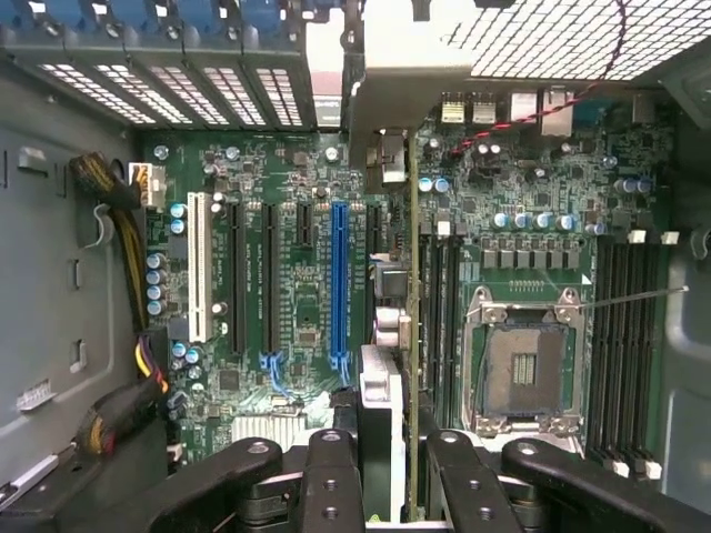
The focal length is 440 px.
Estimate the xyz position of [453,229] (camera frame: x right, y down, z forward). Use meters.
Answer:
(0.057, -0.025, 0.252)

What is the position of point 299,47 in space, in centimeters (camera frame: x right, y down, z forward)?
(-1.9, -7.8, 15.1)

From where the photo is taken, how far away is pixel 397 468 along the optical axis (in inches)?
4.70

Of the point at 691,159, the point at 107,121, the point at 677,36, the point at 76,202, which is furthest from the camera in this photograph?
the point at 691,159

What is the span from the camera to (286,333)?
26.5cm

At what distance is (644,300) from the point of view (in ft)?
0.883

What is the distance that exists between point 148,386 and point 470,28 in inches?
8.43

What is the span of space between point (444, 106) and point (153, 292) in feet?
0.649

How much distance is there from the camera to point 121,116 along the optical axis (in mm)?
226

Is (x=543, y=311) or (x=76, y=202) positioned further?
(x=543, y=311)

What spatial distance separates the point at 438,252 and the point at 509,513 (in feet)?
0.639

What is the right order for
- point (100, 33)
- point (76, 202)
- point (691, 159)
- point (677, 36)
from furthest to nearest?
point (691, 159)
point (76, 202)
point (677, 36)
point (100, 33)

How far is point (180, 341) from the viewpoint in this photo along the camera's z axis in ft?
0.856

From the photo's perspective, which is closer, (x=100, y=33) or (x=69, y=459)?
(x=100, y=33)

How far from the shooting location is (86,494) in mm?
172

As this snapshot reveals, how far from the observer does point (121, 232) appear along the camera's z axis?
0.238 metres

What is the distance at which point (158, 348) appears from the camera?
24.9cm

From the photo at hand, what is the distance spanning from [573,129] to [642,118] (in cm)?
3.6

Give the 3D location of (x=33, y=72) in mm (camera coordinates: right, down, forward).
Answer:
(-124, -77, 167)

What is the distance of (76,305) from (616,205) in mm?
305

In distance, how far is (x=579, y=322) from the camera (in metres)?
0.271

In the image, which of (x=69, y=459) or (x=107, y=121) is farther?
(x=107, y=121)

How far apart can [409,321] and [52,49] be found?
0.152 metres
